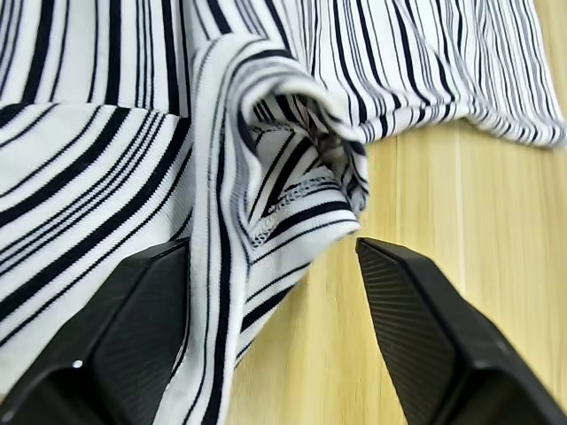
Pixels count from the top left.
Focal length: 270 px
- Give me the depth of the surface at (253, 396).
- 10.2 centimetres
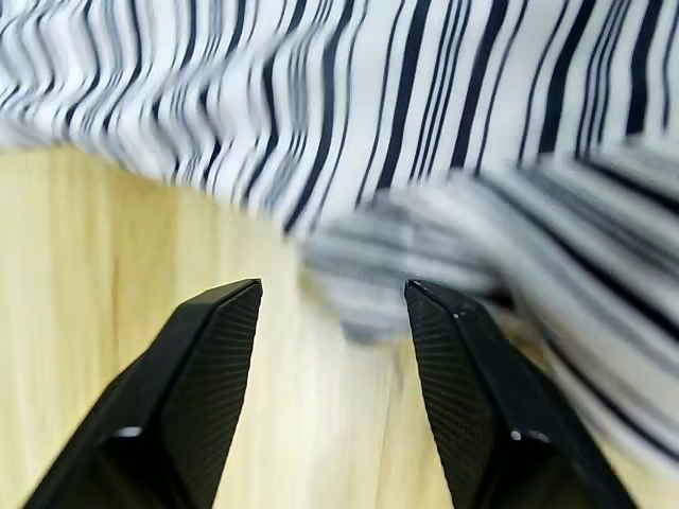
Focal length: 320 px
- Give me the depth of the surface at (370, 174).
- 9.8 centimetres
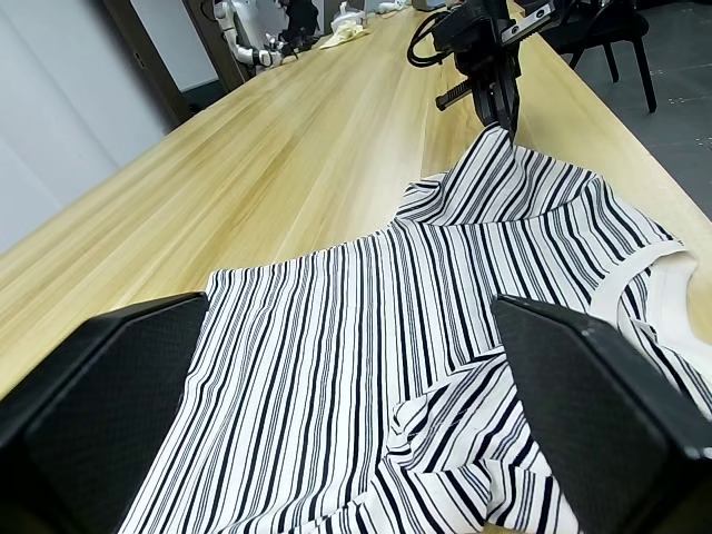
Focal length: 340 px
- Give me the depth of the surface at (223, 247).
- 45.1 centimetres
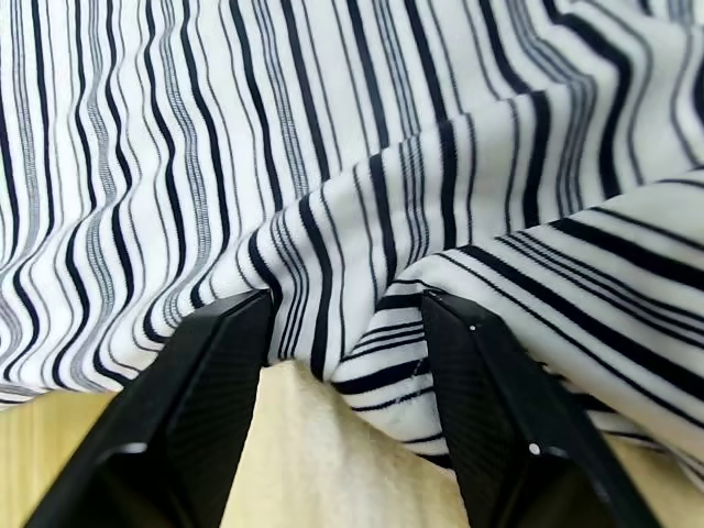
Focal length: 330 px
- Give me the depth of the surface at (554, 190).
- 9.2 centimetres
